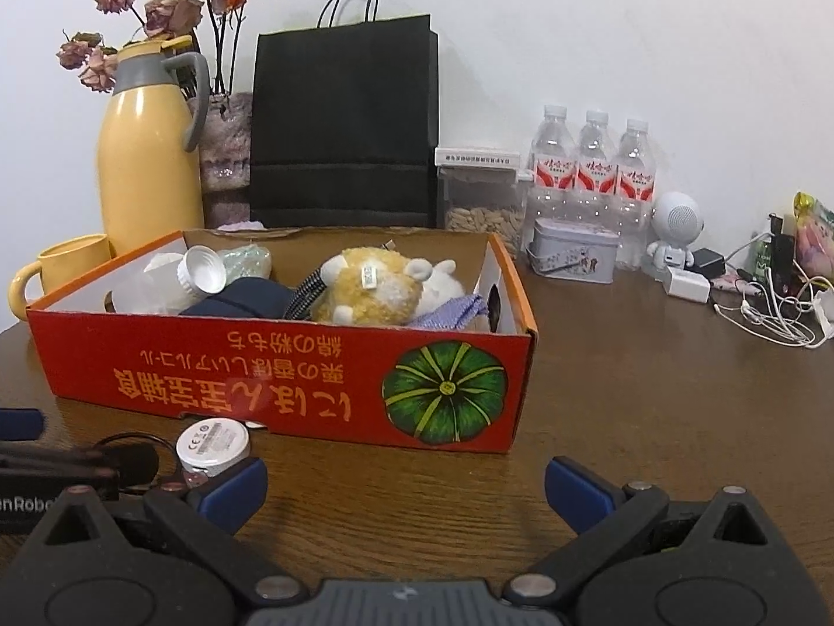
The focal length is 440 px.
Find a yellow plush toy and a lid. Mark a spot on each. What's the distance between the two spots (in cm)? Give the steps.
Yellow plush toy: at (374, 285), depth ≈ 23.9 cm
Lid: at (215, 443), depth ≈ 20.8 cm
Difference in the image plane ≈ 11.7 cm
Depth difference = 23.9 - 20.8 = 3.1 cm
Straight-line distance = sqrt(difference in the image plane^2 + depth difference^2) = sqrt(11.7^2 + 3.1^2) = 12.1 cm
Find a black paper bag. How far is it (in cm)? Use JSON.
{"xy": [345, 100], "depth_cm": 48.9}
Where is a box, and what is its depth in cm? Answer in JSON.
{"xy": [387, 386], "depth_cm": 20.7}
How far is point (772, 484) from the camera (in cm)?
18.7
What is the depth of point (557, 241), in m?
0.497
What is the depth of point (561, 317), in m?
0.401
